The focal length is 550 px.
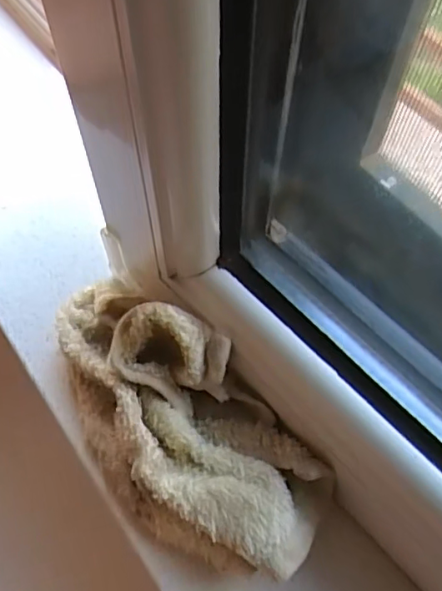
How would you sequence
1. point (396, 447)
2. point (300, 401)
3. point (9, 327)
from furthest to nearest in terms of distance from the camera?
point (9, 327) > point (300, 401) > point (396, 447)

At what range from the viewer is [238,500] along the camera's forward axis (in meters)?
0.231

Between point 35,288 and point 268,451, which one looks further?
point 35,288

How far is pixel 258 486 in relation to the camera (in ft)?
0.774

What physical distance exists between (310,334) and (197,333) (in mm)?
51

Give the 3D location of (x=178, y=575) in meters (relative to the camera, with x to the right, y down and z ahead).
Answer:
(-0.019, 0.126, 0.249)

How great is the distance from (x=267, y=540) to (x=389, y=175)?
18.0 centimetres

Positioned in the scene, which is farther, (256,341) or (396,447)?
(256,341)

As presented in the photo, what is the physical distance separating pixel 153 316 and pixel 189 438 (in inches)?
2.22

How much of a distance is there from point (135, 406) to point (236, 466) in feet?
0.173

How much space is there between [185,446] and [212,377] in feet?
0.105

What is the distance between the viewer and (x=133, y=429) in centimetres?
24.6

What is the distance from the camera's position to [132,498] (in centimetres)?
25.7

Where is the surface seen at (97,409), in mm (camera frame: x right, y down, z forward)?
(-62, 57, 279)

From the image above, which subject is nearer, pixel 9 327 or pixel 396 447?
pixel 396 447

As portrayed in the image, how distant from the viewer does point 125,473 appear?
259mm

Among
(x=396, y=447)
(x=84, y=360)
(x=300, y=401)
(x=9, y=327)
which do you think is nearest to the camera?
(x=396, y=447)

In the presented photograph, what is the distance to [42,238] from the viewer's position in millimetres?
344

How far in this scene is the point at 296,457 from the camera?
0.240 metres

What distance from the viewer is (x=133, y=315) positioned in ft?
0.824

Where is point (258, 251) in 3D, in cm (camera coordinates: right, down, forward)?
(1.7, -2.0, 25.7)

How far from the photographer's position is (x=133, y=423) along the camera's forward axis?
24.7 centimetres
